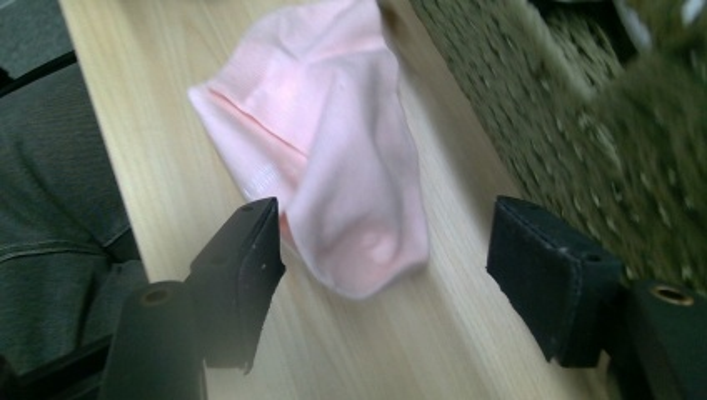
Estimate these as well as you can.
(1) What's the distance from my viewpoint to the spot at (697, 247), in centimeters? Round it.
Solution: Around 10 centimeters
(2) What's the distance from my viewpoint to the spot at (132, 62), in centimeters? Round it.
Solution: Around 22 centimeters
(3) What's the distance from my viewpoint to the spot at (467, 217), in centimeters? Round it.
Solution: Around 18 centimeters
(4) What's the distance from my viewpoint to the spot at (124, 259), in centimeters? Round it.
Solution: Around 34 centimeters
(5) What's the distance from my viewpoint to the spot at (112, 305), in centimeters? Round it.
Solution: Around 29 centimeters
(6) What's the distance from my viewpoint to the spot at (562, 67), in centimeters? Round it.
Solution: Around 11 centimeters
